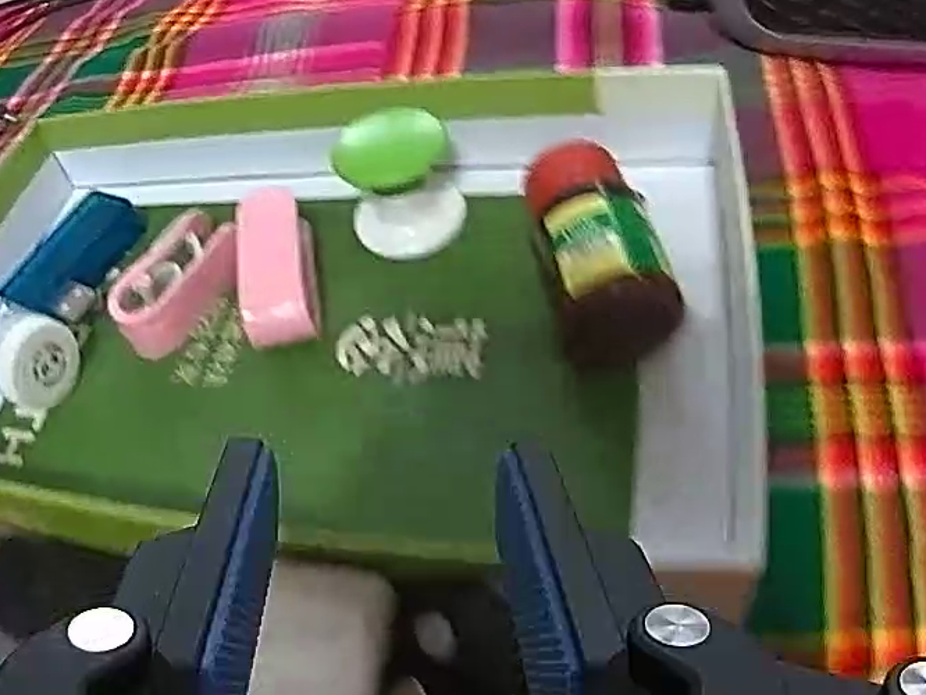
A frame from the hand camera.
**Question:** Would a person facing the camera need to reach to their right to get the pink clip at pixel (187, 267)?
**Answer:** Yes

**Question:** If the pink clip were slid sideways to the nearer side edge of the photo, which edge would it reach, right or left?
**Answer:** Left

